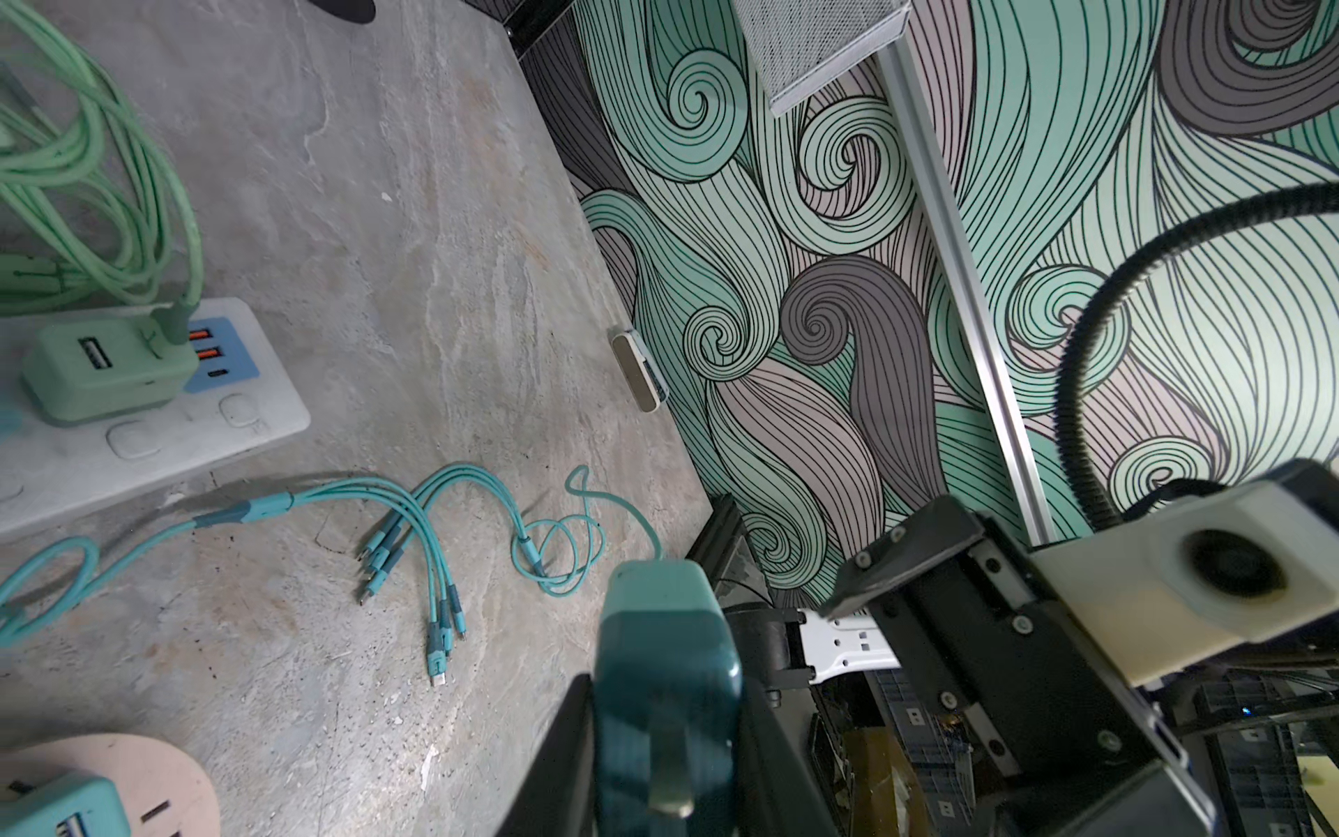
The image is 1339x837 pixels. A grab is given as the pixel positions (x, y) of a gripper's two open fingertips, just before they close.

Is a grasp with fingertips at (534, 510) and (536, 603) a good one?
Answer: Yes

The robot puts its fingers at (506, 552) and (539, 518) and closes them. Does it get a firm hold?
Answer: Yes

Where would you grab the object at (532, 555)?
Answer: [[501, 547], [540, 519]]

